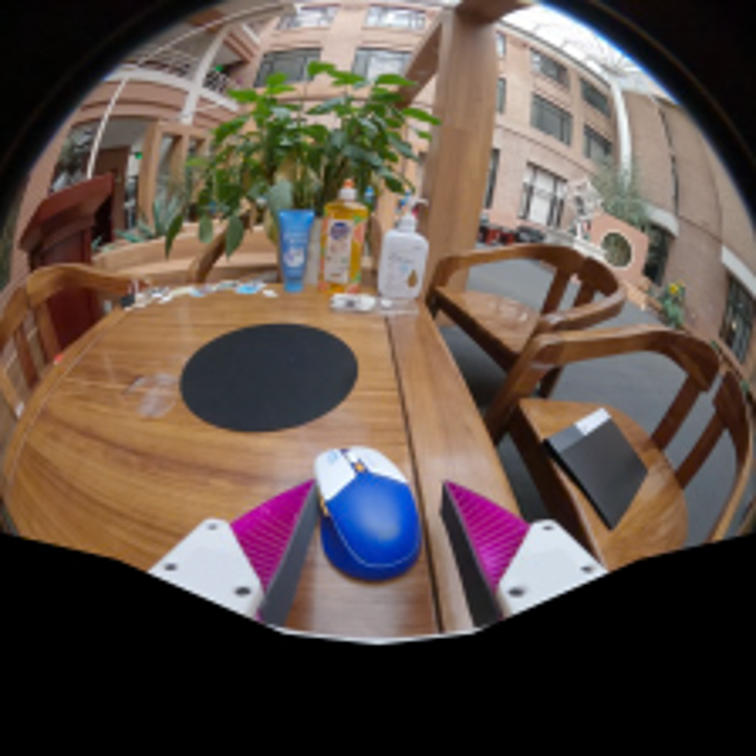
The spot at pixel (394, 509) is 39mm above the work surface.
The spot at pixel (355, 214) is 154mm above the work surface.
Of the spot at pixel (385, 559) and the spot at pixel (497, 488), the spot at pixel (497, 488) is lower.
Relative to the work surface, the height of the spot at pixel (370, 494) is 39mm.
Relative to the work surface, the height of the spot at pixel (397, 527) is 36mm.
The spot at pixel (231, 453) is 0mm above the work surface.
